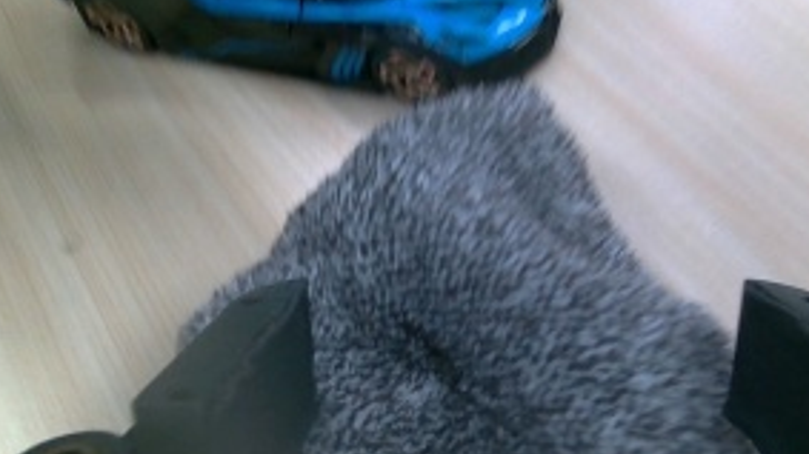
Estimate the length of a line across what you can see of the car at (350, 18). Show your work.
Physical size ~ 14.0 cm
Edge pixels: (81, 18), (558, 18)
Size in pixels = 558 - 81 = 477 px
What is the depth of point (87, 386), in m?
0.14
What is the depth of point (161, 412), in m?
0.06
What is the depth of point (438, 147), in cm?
9.8
